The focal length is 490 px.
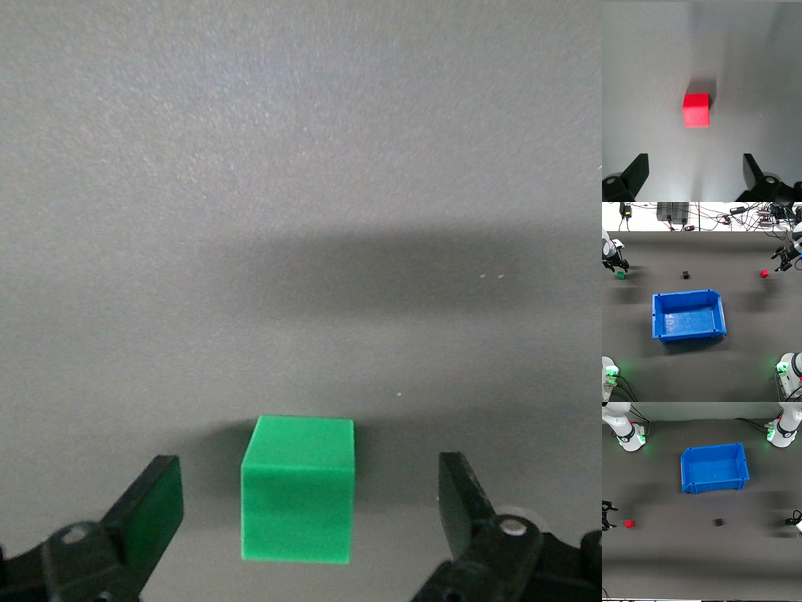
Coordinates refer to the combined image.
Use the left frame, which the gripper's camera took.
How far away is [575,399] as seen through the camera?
0.170m

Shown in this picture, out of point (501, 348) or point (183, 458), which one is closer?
point (501, 348)

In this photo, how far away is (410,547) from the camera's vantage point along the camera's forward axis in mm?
188

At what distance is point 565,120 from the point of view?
0.150 metres

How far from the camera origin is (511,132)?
153 mm

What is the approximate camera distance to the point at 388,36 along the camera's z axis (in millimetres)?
150

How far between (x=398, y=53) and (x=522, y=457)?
0.149 metres

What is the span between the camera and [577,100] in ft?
0.487

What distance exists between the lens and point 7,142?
16.8cm

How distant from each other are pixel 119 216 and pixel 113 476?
9.9cm

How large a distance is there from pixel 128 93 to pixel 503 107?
0.396ft

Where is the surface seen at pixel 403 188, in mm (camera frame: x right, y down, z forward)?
(34, -37, 160)

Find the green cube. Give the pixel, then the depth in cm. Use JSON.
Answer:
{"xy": [297, 491], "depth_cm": 15.3}

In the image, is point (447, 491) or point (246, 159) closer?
point (447, 491)

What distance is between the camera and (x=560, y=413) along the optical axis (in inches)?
6.74

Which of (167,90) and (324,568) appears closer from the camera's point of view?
(167,90)

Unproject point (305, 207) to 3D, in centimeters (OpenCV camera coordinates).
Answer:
(0.2, -3.1, 16.4)

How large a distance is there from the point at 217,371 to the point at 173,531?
54 millimetres
